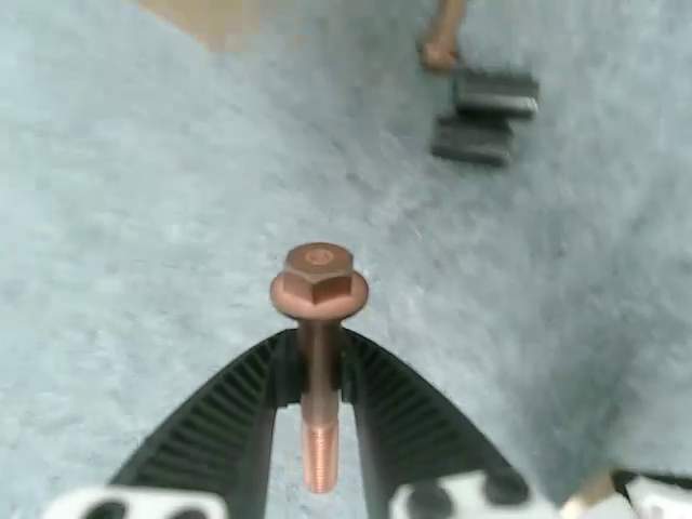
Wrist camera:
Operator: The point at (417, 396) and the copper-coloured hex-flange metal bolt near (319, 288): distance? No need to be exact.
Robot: Straight line: 3 cm.
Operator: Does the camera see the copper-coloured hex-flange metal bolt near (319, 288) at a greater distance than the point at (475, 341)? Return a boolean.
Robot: False
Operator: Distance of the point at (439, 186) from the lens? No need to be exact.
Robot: I'd say 24 cm.
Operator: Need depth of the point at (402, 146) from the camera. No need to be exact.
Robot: About 24 cm from the camera.
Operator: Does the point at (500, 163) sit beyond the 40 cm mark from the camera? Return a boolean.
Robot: False
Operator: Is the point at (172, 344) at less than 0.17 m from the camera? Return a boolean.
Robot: False
